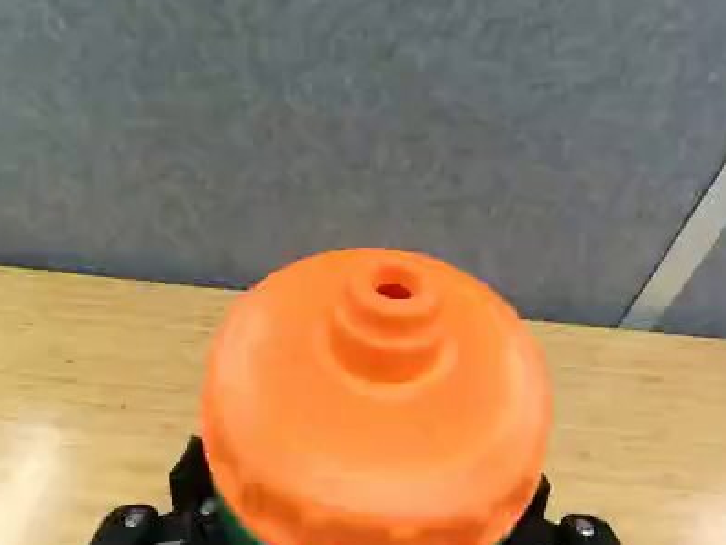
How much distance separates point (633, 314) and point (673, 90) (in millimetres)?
249

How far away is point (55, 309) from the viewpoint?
1.476 ft

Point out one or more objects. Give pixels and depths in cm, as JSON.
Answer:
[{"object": "grey partition", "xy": [305, 68], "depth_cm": 38.7}]

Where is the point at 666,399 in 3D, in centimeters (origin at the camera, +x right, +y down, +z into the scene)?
(30.0, 12.5, 42.2)

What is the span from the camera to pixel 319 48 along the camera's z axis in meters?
0.377

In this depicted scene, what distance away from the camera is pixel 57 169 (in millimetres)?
451

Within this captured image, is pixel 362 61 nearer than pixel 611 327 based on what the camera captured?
Yes

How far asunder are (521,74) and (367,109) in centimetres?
12.9

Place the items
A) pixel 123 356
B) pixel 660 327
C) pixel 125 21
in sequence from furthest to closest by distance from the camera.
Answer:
1. pixel 660 327
2. pixel 123 356
3. pixel 125 21

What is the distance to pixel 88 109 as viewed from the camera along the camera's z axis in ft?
1.359

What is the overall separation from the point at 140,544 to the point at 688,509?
16.13 inches

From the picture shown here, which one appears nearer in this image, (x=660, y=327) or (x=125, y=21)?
(x=125, y=21)

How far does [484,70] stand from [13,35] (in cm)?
39.4

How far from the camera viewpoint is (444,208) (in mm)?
454

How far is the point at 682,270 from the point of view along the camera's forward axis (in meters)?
0.478

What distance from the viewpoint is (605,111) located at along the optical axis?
1.289 feet

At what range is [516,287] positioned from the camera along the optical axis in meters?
0.503

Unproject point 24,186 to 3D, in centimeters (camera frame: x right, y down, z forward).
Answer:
(-35.3, -8.9, 46.3)
